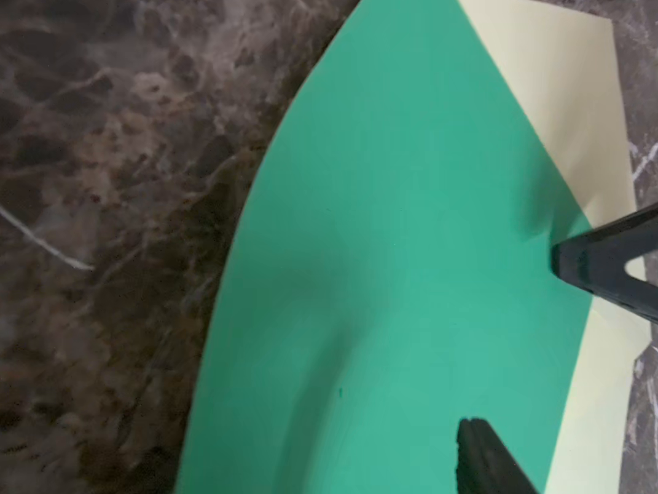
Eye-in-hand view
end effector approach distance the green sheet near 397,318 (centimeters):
4.1
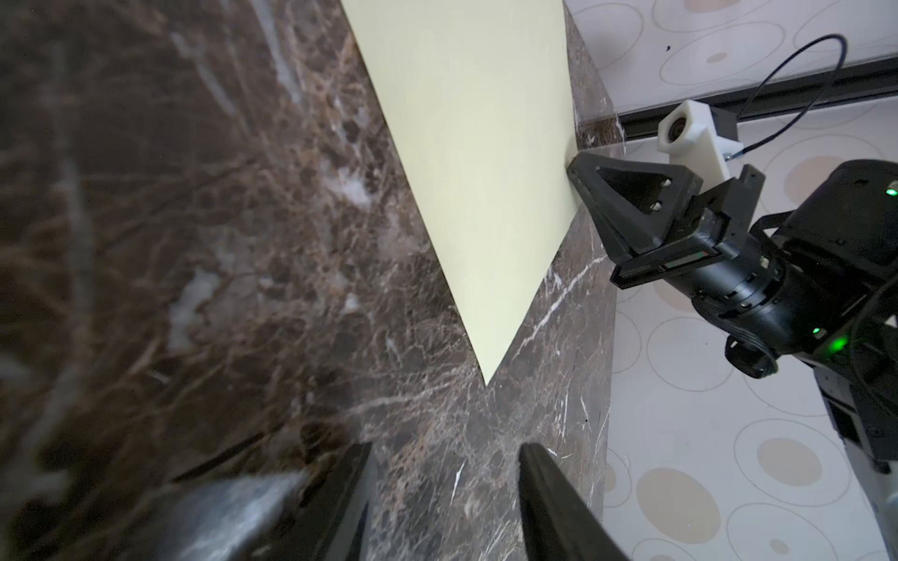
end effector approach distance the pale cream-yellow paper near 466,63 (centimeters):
9.1
